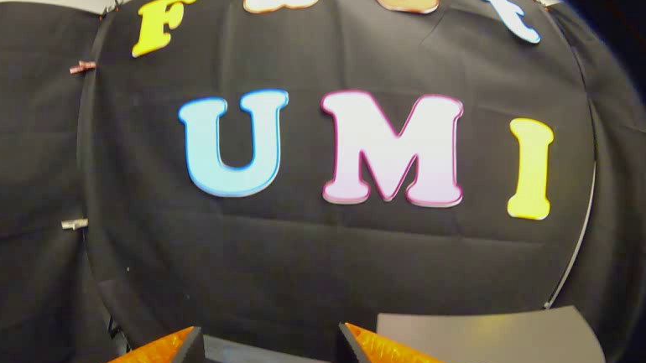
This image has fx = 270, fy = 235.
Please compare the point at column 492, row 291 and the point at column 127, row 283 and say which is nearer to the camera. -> the point at column 492, row 291
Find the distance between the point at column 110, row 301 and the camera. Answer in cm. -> 75.2 cm
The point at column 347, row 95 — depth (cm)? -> 66.7 cm
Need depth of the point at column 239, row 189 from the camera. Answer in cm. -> 71.7 cm
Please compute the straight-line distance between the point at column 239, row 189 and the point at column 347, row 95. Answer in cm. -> 40.1 cm
